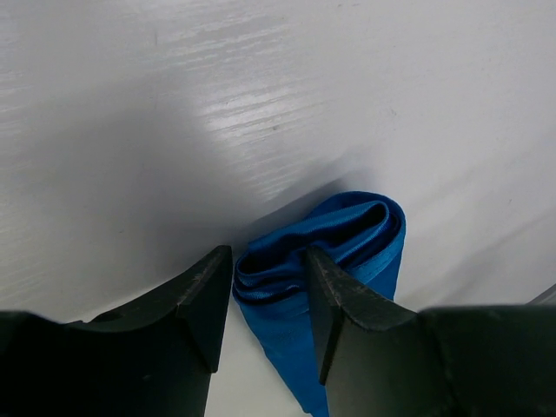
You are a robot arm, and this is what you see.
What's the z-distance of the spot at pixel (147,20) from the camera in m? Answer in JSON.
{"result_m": 0.093}
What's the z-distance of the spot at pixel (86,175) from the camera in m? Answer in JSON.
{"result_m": 0.106}
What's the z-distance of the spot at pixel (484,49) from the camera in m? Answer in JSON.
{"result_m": 0.162}
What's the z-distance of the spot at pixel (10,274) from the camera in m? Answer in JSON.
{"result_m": 0.110}
